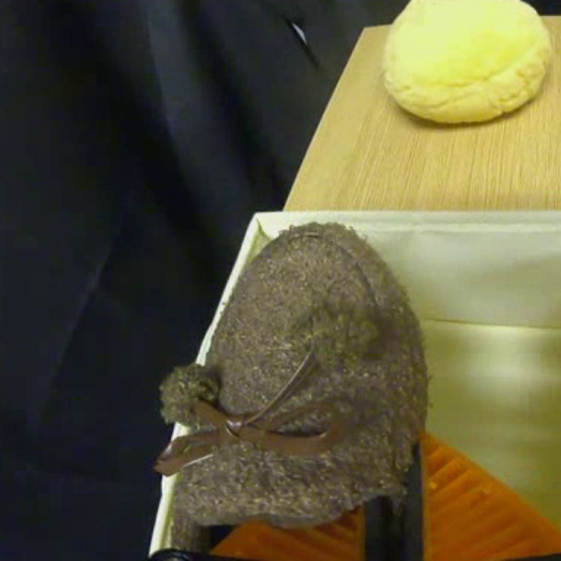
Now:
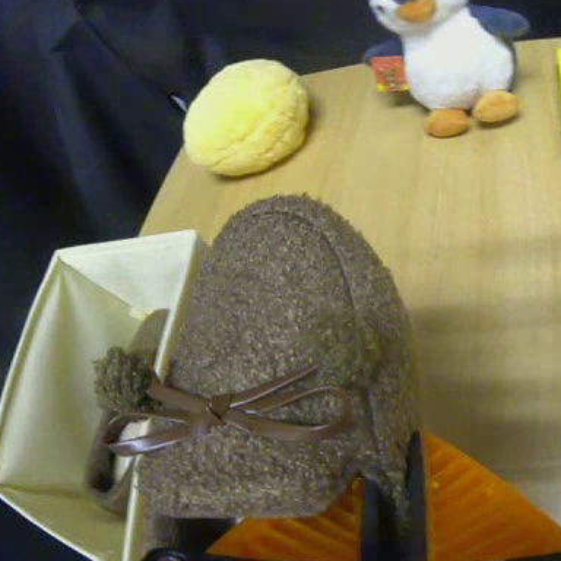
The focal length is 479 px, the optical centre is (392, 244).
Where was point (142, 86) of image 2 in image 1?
[260, 9]
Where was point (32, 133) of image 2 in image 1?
[117, 54]
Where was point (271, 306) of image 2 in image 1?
moved
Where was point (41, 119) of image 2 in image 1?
[131, 37]
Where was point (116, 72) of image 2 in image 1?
out of view
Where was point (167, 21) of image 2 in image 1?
out of view
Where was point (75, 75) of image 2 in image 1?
out of view
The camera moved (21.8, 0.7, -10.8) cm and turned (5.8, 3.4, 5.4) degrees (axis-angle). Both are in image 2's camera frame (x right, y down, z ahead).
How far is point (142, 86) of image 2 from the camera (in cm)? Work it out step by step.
Same point in image 1: (260, 9)
Lens distortion: too large to triangulate
Depth ≈ 90.0 cm
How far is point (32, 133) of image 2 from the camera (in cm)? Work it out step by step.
Same point in image 1: (117, 54)
Lens distortion: too large to triangulate
Depth ≈ 79.2 cm
